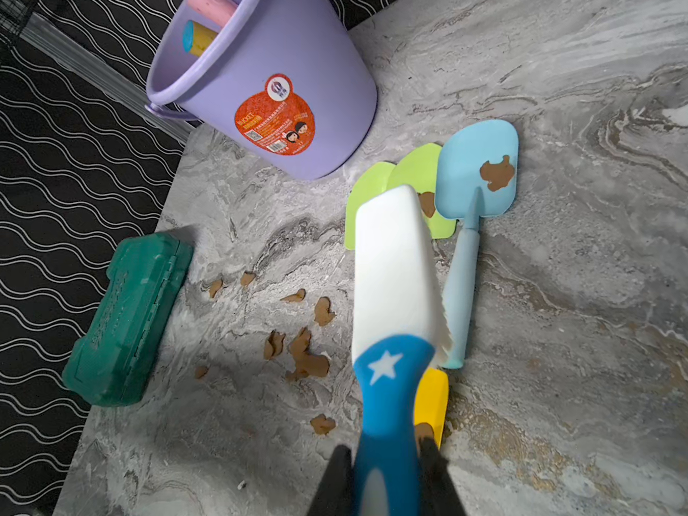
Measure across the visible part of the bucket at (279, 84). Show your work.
True size ≈ 24.7 cm
Edges: (174, 15), (375, 106)
Size in pixels = √((375 - 174)² + (106 - 15)²) = 221 px
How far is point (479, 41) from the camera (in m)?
0.367
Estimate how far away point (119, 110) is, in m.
0.729
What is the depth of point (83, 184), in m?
0.664
